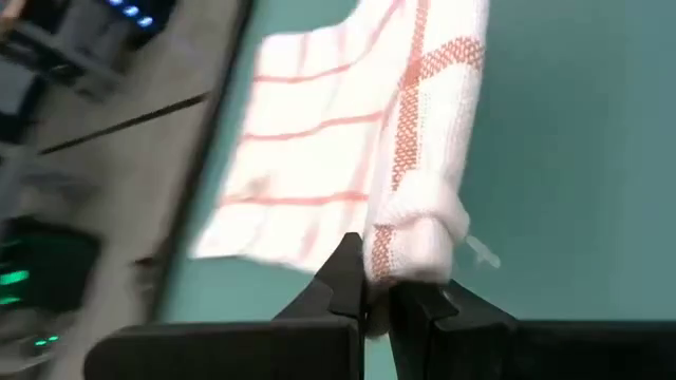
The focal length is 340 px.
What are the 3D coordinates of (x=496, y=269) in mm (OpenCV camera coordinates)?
(94, 46, 204)

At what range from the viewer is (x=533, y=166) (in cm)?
20.6

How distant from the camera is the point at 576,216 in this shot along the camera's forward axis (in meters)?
0.189

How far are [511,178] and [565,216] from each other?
37 millimetres

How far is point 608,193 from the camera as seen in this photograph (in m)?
0.186

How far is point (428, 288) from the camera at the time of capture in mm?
70

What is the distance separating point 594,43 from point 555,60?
0.022 metres

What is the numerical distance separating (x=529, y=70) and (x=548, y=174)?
73mm

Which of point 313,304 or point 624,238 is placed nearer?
point 313,304

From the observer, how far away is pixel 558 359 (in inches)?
1.42

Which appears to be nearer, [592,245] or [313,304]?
[313,304]

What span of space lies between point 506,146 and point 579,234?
67 mm

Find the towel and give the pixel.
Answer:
(349, 137)

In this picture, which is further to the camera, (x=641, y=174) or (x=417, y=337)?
(x=641, y=174)

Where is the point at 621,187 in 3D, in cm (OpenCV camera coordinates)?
(15.3, -0.3, 18.5)

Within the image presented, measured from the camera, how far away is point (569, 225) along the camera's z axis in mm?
189

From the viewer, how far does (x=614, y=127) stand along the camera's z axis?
191 mm

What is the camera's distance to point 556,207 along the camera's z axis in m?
0.195
